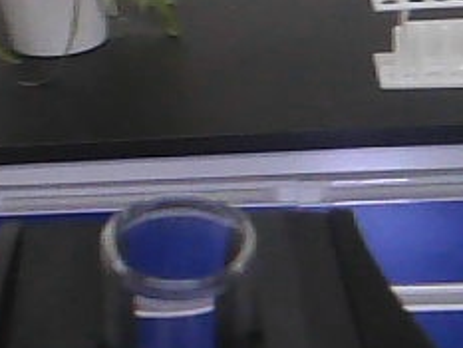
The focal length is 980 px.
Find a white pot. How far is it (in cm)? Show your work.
Pixel: (54, 6)
Edges: (4, 17), (103, 7)
Apparent size = √((103 - 4)² + (17 - 7)²) = 100 px
Physical size ≈ 13.8 cm
Distance from the camera = focal length · physical size / apparent size = 980 · 13.8 / 100 = 135.2 cm
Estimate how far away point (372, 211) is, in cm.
112.7
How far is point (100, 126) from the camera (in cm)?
113.5
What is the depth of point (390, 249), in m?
1.15
